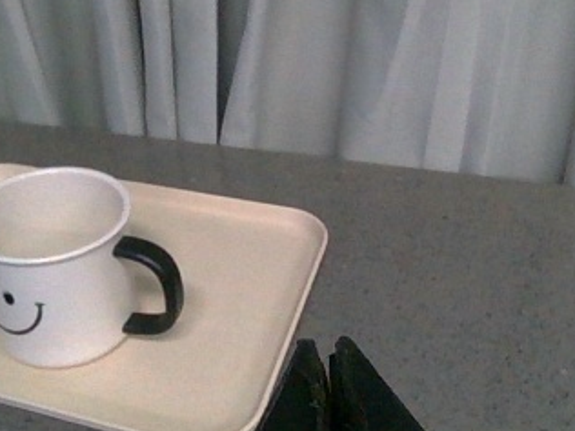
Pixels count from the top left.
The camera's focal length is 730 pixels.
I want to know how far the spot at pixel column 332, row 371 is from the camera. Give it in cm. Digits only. 9.2
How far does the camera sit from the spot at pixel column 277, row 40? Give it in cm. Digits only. 60.5
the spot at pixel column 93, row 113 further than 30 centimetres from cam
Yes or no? Yes.
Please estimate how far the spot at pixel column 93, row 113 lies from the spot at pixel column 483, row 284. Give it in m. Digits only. 0.402
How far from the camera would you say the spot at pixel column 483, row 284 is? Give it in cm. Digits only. 50.0
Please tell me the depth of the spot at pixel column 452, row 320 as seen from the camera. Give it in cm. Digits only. 46.9
